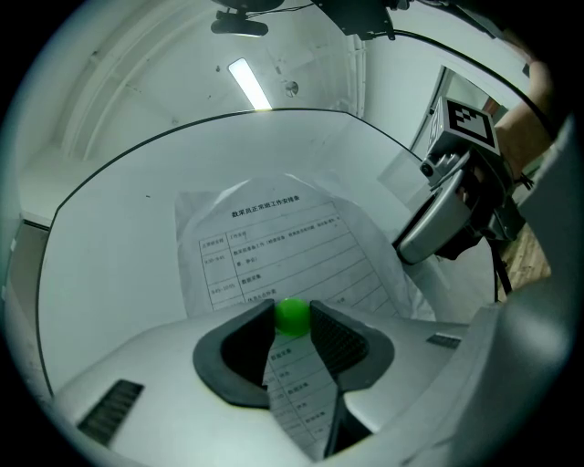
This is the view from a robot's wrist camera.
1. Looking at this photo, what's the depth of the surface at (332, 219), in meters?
About 0.153 m from the camera.
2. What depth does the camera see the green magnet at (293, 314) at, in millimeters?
Somewhere near 111 mm.
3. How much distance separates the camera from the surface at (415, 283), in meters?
Around 0.127 m.
